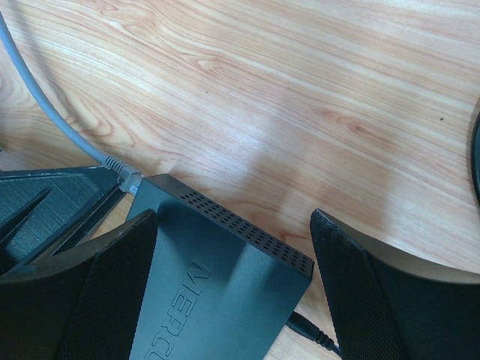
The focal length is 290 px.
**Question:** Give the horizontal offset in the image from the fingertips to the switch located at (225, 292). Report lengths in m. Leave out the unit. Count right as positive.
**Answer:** -0.004

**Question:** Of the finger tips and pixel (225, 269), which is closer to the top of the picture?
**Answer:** the finger tips

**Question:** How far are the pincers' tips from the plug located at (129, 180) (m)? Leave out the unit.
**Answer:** 0.065

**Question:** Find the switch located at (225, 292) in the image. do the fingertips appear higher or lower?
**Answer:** higher

